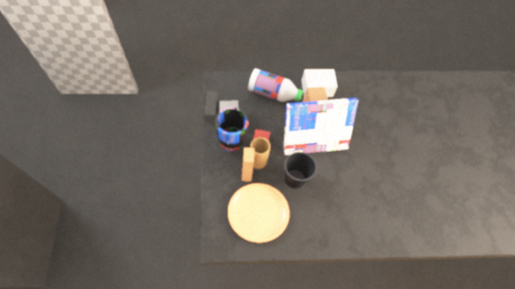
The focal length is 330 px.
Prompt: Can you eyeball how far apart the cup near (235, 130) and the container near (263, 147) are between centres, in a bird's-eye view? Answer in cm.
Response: 9 cm

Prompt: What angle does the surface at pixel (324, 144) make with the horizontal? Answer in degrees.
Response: 64 deg

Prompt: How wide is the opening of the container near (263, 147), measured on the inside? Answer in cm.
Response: 4 cm

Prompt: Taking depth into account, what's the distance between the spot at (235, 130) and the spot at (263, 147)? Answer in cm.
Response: 10 cm

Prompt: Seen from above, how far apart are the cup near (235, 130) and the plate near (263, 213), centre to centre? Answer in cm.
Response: 21 cm

